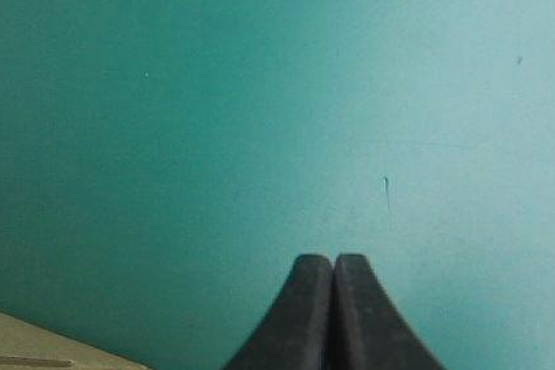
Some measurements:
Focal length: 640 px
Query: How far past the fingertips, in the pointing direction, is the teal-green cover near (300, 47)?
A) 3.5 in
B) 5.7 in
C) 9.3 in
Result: C)
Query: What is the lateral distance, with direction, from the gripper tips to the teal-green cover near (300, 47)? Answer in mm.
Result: Left 15 mm
